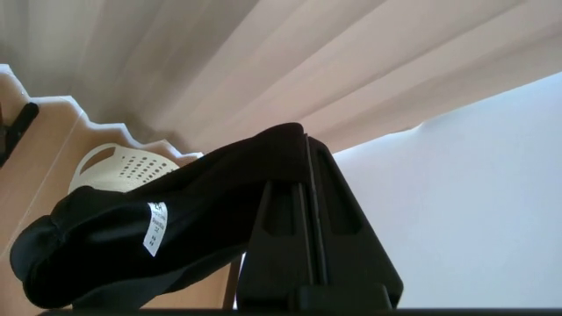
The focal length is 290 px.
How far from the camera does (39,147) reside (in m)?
0.953

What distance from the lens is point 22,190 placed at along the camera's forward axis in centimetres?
90.0

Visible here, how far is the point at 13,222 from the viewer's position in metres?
0.870

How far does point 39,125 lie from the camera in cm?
96.9

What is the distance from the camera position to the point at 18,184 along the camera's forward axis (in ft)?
2.941

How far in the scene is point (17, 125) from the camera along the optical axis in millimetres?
926

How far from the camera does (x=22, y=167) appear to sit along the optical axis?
0.912 meters
